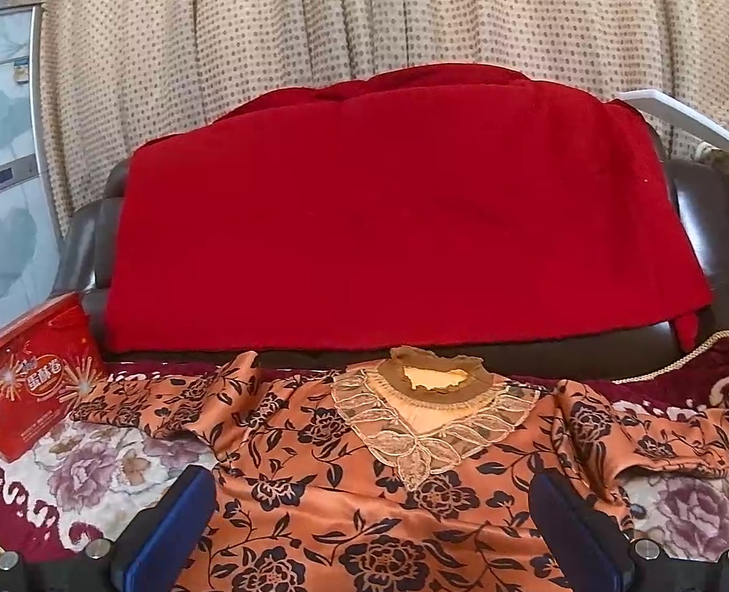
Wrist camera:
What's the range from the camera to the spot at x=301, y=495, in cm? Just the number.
33.0
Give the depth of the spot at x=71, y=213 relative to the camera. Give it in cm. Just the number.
107.3
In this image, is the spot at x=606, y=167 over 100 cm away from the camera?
no
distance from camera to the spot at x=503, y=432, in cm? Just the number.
39.3
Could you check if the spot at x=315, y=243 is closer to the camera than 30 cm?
no
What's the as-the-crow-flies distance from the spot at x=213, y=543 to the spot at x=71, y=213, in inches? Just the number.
53.7
